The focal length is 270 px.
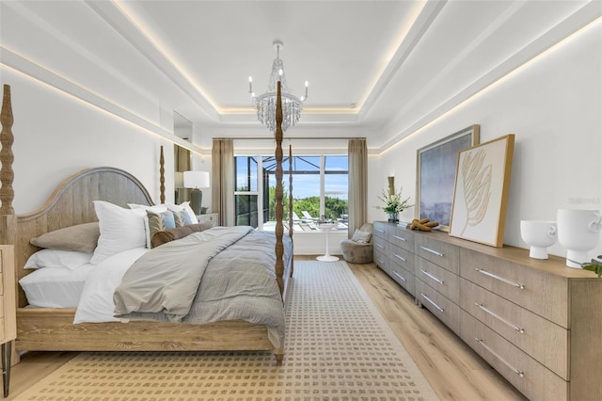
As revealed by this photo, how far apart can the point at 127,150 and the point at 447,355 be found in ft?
13.4

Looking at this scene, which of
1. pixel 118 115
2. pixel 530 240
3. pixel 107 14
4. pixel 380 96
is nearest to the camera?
pixel 530 240

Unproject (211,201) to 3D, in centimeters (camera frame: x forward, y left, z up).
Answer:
(574, 191, -3)

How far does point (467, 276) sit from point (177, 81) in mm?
3912

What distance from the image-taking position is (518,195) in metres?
2.24

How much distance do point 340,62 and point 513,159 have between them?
218cm

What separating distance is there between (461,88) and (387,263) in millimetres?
2570

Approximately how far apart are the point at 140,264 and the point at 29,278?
85 centimetres

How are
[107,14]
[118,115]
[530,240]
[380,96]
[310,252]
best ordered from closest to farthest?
[530,240], [107,14], [118,115], [380,96], [310,252]

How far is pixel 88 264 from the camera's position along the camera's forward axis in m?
2.24

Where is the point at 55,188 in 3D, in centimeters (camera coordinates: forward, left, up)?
(246, 225, 11)

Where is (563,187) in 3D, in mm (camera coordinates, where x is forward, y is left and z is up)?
(1856, -1811, 87)

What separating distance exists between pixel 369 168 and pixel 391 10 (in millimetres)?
3652

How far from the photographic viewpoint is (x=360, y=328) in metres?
2.53

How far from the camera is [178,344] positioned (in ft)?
6.66

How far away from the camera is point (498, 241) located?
87.4 inches

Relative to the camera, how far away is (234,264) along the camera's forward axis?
2137mm

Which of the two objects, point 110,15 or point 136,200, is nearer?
point 110,15

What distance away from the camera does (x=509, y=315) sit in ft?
5.71

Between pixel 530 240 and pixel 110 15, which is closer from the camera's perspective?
pixel 530 240

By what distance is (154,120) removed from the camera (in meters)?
4.02

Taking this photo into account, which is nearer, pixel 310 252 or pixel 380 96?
pixel 380 96

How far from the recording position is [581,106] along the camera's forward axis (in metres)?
1.73
